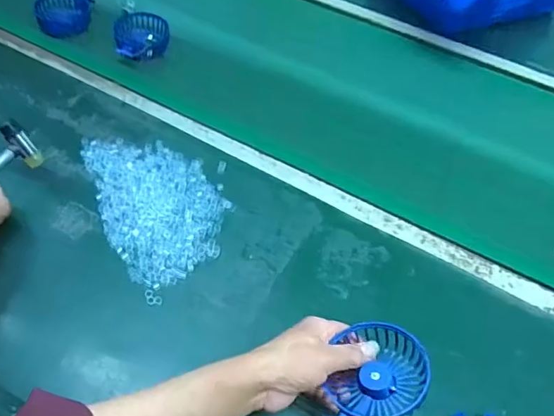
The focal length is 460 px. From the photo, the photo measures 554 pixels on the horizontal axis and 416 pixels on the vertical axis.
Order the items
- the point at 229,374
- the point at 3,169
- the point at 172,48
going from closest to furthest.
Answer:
1. the point at 229,374
2. the point at 3,169
3. the point at 172,48

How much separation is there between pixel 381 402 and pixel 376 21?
2.326 ft

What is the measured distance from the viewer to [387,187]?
0.898 meters

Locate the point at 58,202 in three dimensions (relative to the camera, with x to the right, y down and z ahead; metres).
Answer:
(-0.267, -0.007, 0.540)

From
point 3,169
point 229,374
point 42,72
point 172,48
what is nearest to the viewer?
point 229,374

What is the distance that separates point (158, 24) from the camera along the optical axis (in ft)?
2.447

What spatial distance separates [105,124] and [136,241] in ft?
0.660

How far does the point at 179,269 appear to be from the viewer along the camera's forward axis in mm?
512

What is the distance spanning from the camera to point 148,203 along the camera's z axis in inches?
21.68

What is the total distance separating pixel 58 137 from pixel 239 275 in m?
0.306

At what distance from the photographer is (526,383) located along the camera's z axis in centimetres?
51.0

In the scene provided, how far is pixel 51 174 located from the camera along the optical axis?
54.9 cm

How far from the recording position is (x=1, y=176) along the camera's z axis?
501 mm

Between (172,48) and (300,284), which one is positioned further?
(172,48)

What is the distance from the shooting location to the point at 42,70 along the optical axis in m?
0.668

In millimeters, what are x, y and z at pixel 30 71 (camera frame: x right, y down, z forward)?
(-363, -200, 664)

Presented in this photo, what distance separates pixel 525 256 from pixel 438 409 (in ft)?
1.481

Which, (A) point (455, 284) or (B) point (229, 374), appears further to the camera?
(A) point (455, 284)

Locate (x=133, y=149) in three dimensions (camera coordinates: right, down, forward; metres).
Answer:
(-0.191, -0.076, 0.603)

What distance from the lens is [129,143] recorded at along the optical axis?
0.609 meters

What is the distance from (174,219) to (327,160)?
0.414 metres

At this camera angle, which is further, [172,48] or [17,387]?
[172,48]

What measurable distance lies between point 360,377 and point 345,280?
146mm
